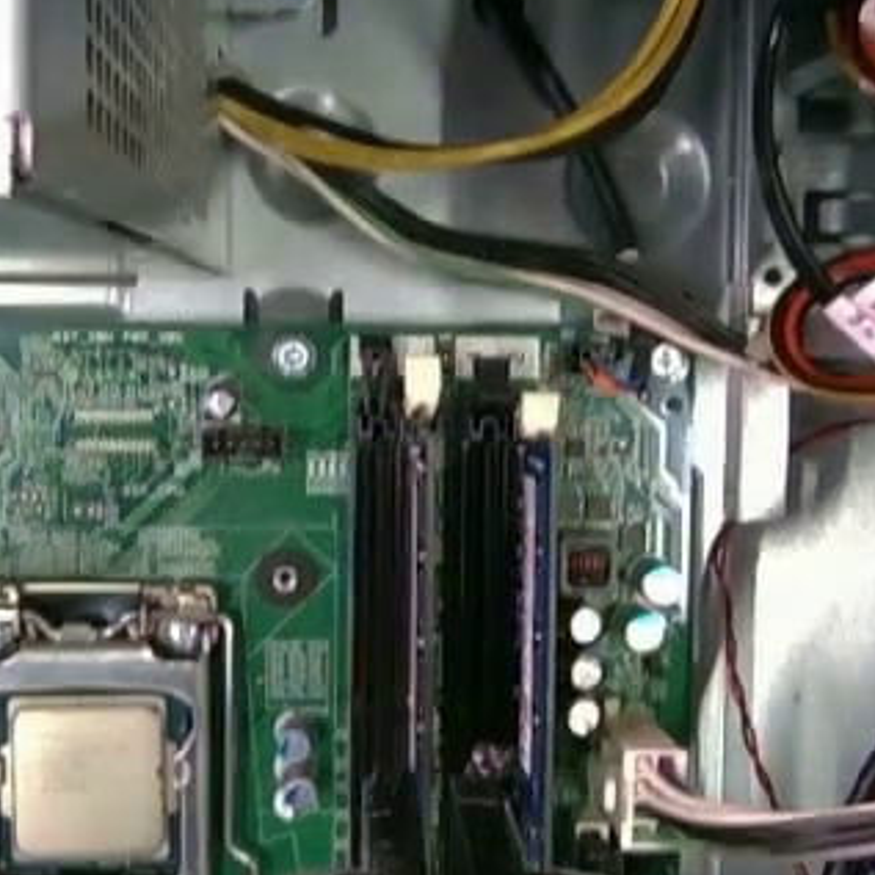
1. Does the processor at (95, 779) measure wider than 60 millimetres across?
No.
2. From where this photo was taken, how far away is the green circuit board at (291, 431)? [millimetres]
214 millimetres.
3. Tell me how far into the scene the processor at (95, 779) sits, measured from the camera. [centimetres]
21.0 centimetres.
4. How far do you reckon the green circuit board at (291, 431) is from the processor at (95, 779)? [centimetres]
7.7 centimetres.
